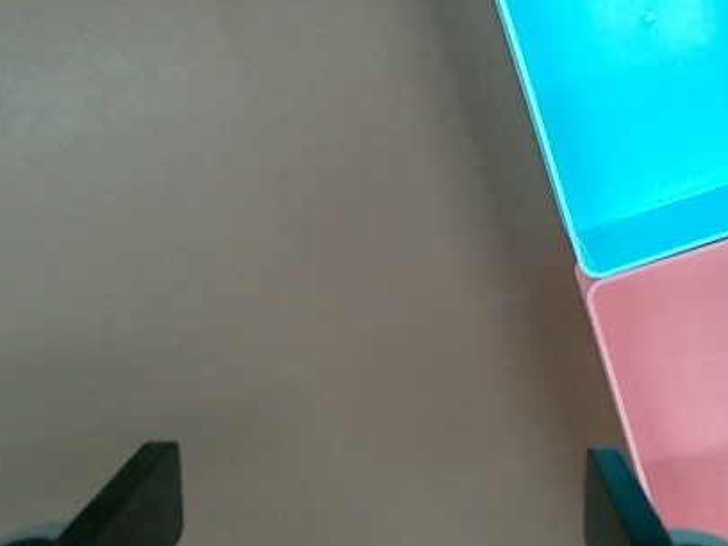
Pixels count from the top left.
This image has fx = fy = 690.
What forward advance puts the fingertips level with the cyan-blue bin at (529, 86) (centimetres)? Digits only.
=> 32.1
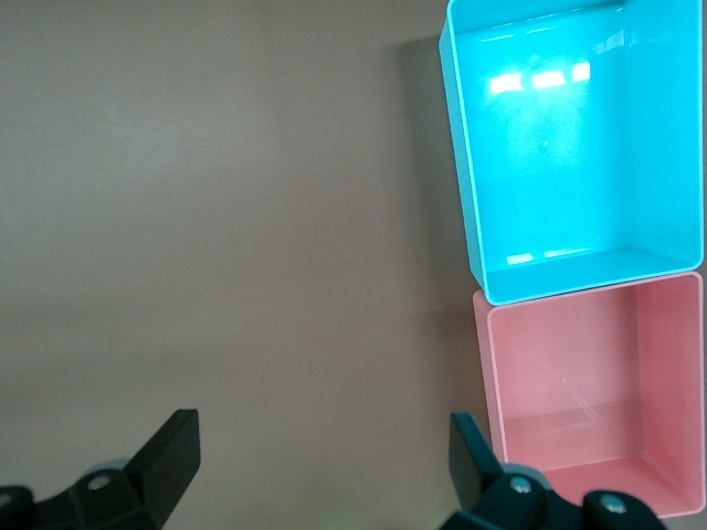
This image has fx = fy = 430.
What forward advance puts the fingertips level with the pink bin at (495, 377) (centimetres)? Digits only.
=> 33.2
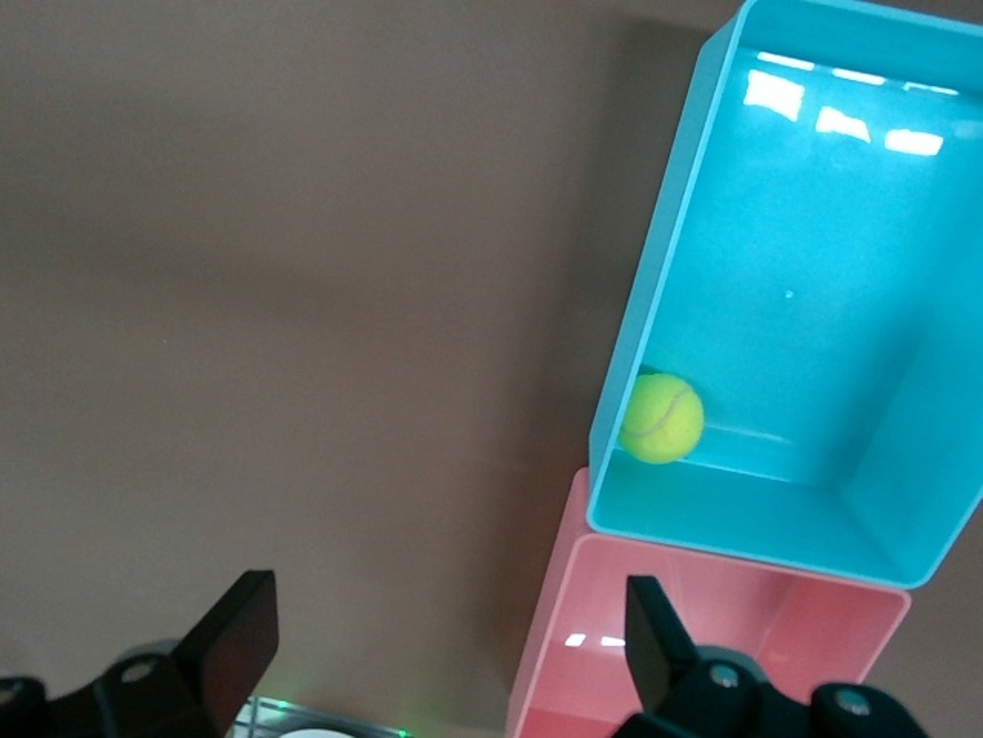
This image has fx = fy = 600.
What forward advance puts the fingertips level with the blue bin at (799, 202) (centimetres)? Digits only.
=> 26.1
